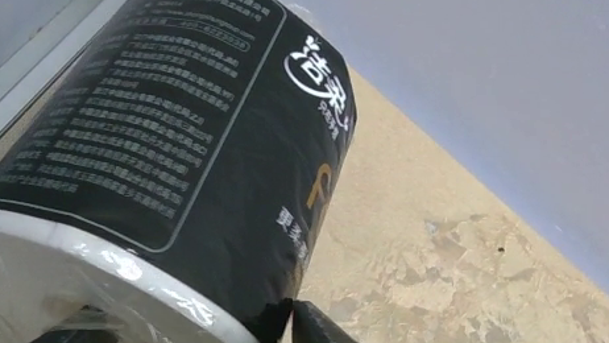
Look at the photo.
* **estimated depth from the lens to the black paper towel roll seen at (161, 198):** 11.3 cm
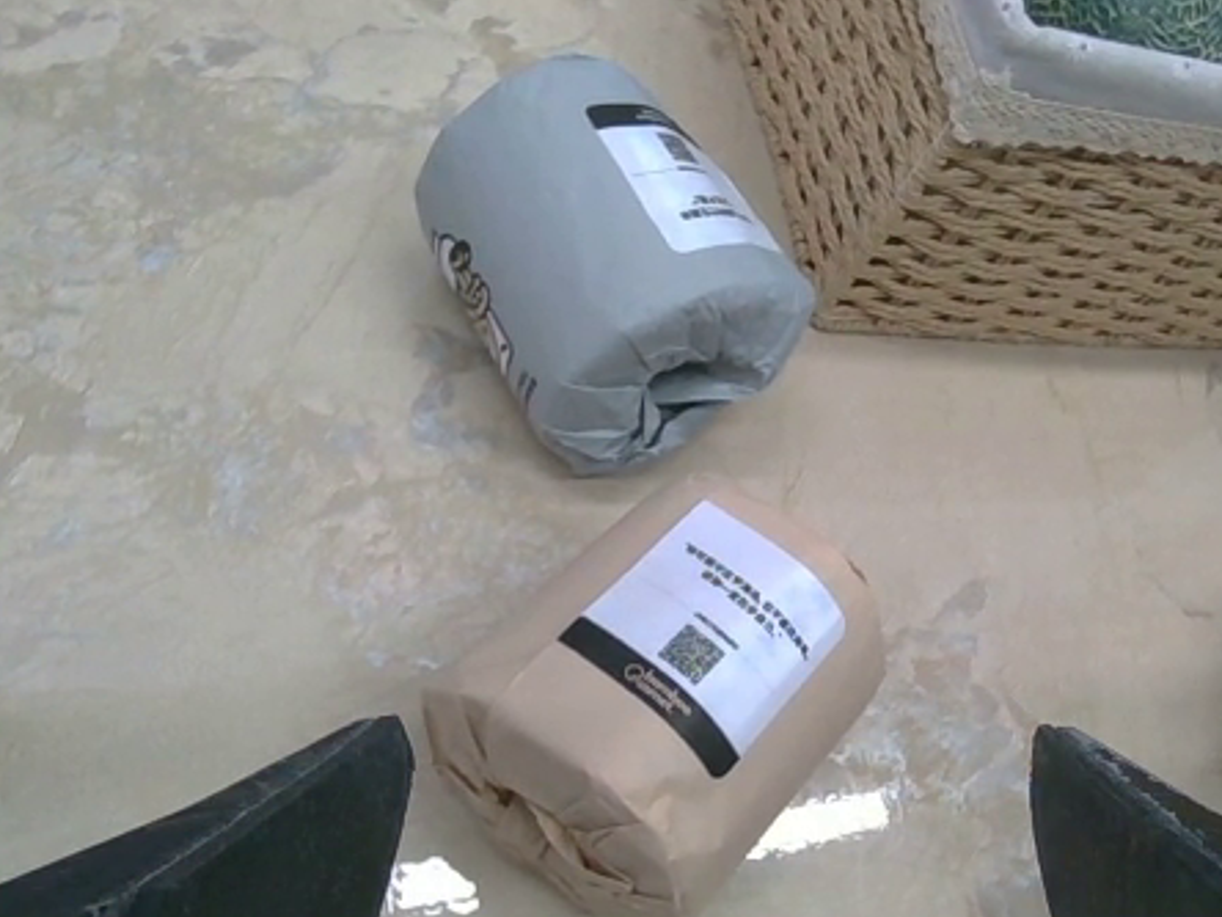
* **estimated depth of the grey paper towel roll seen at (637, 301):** 35.8 cm
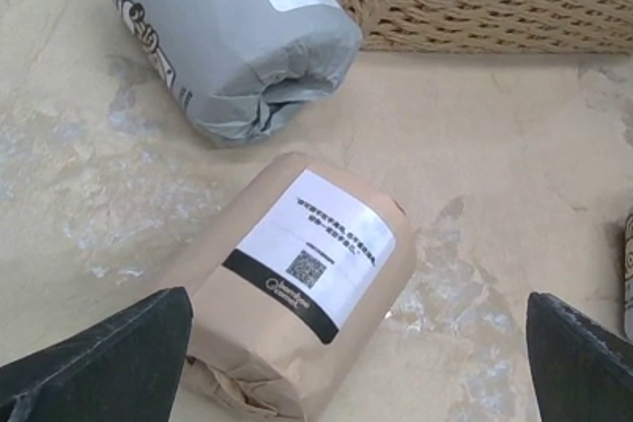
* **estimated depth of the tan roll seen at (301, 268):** 27.9 cm
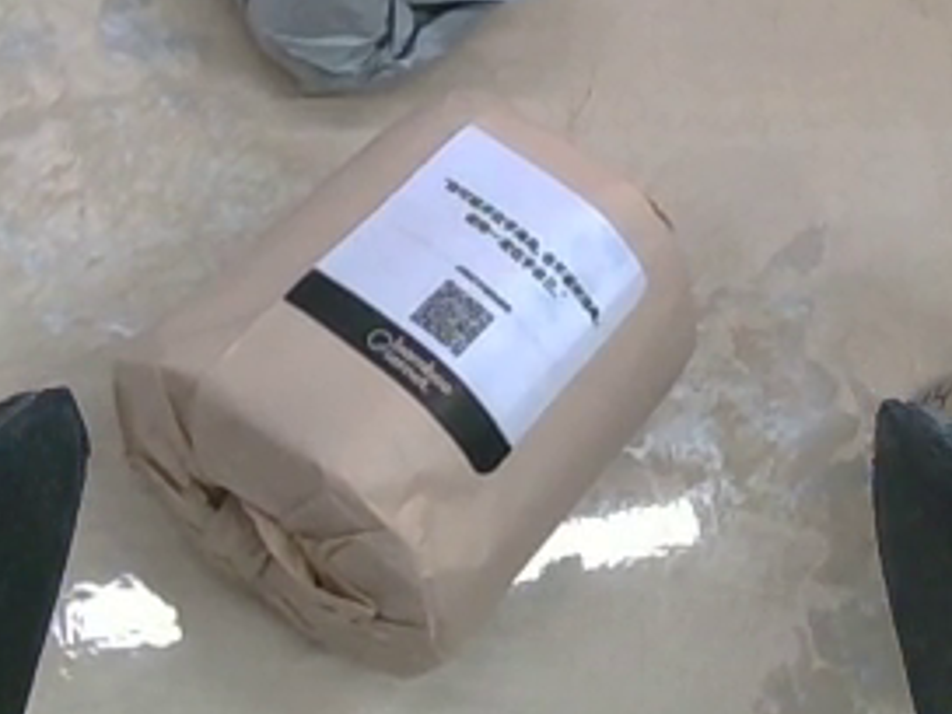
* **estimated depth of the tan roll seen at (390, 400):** 29.0 cm
